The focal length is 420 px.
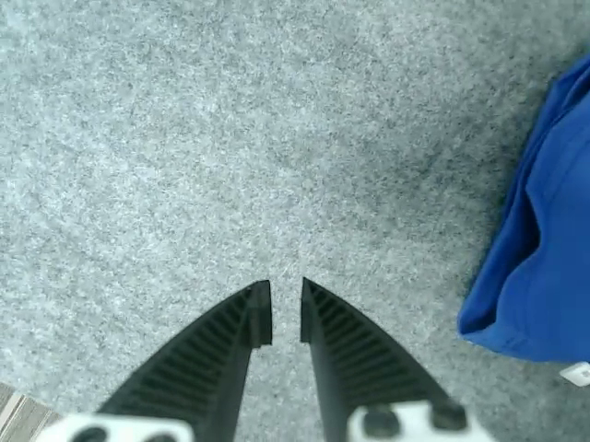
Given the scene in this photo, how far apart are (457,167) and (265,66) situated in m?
0.10

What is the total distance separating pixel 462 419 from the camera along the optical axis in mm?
76

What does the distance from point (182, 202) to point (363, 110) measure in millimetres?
102

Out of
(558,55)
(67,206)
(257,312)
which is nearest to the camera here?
(257,312)

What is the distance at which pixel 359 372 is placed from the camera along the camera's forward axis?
0.302ft

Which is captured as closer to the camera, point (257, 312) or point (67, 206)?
point (257, 312)

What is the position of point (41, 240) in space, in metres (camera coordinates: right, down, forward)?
(-0.134, 0.010, 0.222)

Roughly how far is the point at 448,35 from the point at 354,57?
0.04 metres

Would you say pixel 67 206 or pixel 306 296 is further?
pixel 67 206

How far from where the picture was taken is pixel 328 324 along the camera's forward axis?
4.37 inches

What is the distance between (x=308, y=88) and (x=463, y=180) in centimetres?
8.8

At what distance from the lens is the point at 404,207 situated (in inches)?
8.31

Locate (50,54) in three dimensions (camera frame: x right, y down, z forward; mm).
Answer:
(-116, -80, 200)

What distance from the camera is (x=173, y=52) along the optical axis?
19.8 centimetres

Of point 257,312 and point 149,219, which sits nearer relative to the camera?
point 257,312

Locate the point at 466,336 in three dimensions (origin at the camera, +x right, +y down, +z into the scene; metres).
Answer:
(0.092, 0.060, 0.221)

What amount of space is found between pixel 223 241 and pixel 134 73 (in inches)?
3.65

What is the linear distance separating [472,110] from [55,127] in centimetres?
20.3

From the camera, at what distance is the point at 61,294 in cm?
22.9

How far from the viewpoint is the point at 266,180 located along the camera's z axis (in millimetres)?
211

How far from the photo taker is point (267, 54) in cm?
19.7

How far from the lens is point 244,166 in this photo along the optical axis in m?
0.21

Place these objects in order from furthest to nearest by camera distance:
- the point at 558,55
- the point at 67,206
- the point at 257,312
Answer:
the point at 67,206 → the point at 558,55 → the point at 257,312
